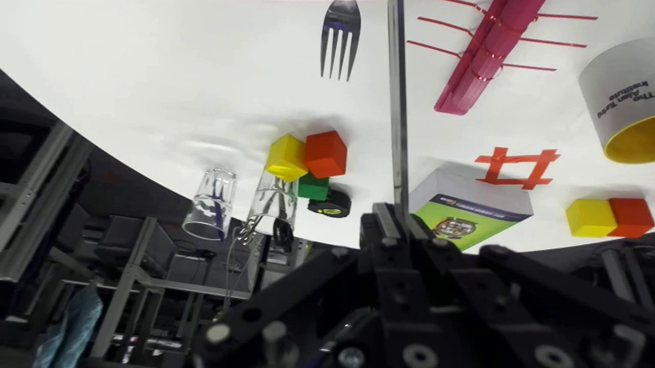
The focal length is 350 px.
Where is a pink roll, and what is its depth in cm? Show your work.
Location: (486, 55)
Endpoints: (470, 41), (503, 64)
Size in the image = √((503 - 470)² + (64 - 41)²) = 40 px
Real size ≈ 4.2 cm
Depth = focal length · real size / size in the image = 350 · 4.2 / 40 = 36.8 cm
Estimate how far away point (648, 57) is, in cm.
33.6
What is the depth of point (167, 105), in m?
0.52
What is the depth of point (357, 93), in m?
0.46
